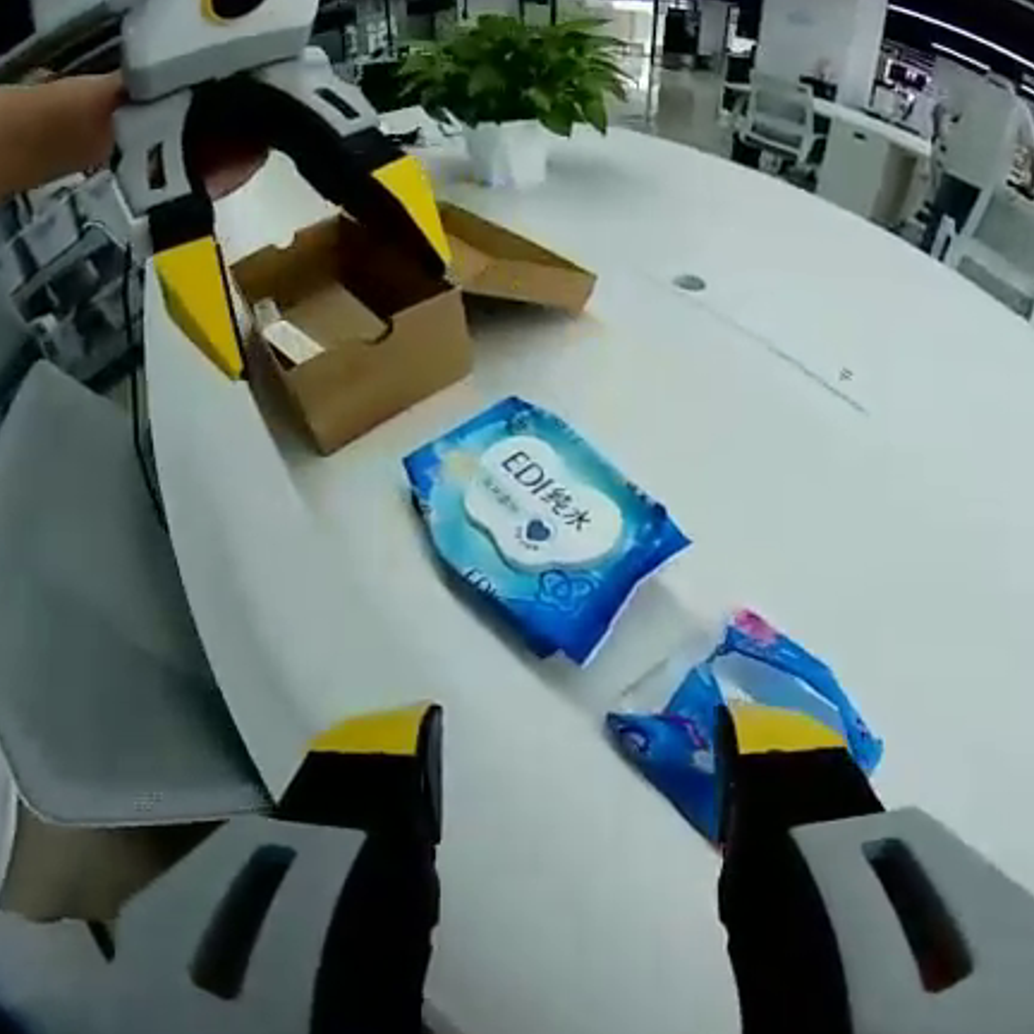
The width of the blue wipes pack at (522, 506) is 11.9 cm.
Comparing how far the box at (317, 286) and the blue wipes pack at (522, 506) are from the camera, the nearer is the blue wipes pack.
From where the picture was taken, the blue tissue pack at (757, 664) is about 23.1 cm away.
